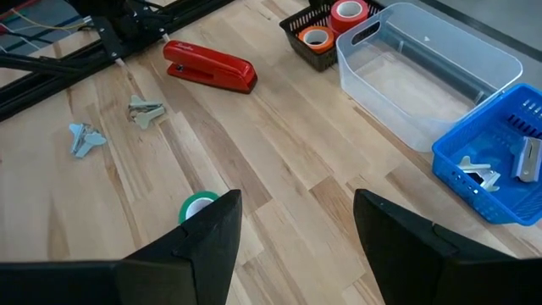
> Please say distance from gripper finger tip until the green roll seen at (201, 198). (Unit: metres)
Approximately 0.275 m.
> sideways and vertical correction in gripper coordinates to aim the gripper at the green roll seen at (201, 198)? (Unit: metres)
Move 0.108 m left and 0.127 m down.
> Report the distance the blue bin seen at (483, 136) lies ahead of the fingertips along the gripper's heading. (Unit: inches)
Roughly 10.0 in ahead of the tips.
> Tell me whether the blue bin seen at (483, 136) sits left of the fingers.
no
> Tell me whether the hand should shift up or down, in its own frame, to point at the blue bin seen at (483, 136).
It's down in the gripper's frame.
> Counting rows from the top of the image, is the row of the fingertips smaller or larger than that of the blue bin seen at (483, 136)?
The row number is larger for the fingertips.
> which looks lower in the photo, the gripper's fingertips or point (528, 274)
In the photo, point (528, 274) appears lower than the gripper's fingertips.
